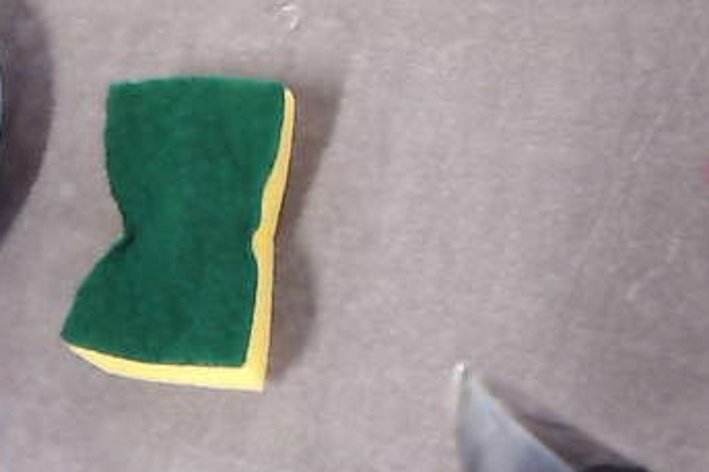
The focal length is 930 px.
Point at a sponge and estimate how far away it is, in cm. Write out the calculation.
Location: (174, 308)
Edge pixels: (161, 379), (195, 76)
Span in the image = sqrt((195 - 161)^2 + (379 - 76)^2) = 305 px
Actual span: about 10.3 cm
Distance from the camera = focal length * actual span / span in the image = 930 * 10.3 / 305 = 31.4 cm
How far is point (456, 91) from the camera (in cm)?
31.9
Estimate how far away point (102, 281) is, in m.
0.311
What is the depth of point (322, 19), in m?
0.348
